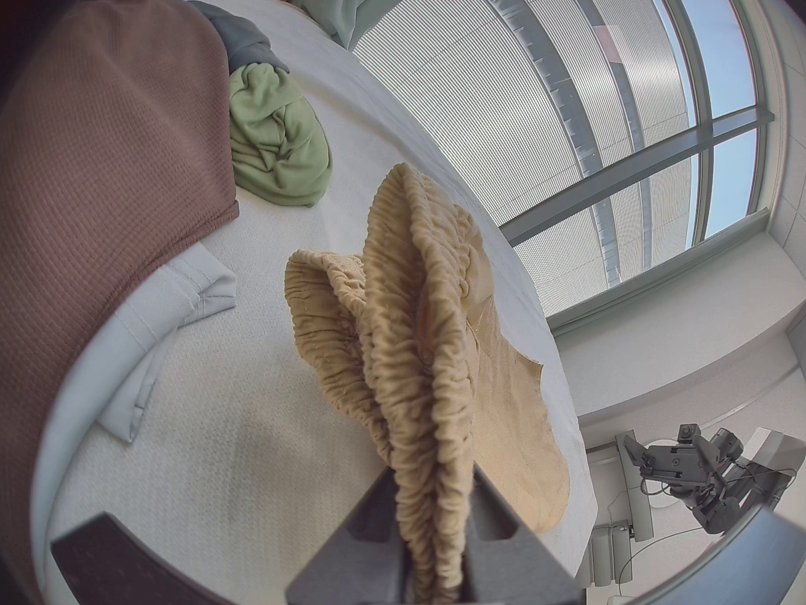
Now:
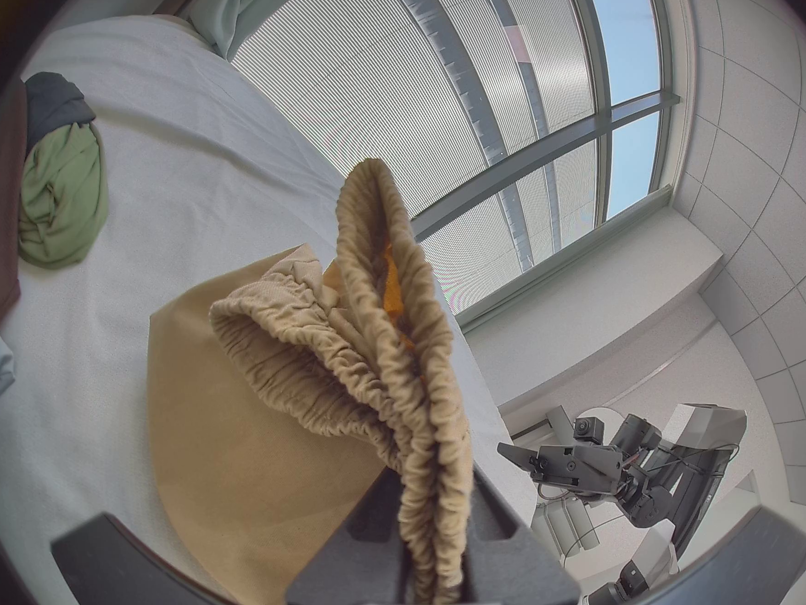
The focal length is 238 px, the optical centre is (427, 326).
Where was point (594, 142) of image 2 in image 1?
[696, 156]
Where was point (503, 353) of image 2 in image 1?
[584, 366]
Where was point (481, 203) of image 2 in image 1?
[578, 212]
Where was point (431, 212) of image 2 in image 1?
[528, 216]
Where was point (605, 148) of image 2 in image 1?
[707, 163]
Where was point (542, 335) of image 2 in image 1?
[626, 352]
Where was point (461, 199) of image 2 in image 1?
[562, 205]
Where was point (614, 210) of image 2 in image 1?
[712, 230]
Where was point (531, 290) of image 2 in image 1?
[620, 303]
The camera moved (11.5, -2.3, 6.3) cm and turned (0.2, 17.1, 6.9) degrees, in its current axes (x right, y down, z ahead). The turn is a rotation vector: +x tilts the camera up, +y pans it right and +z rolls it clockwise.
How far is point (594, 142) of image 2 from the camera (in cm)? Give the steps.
In image 1: (696, 156)
Lens distortion: too large to triangulate
Depth ≈ 121.0 cm
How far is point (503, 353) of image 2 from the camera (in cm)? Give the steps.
In image 1: (584, 366)
Lens distortion: too large to triangulate
Depth ≈ 203.4 cm
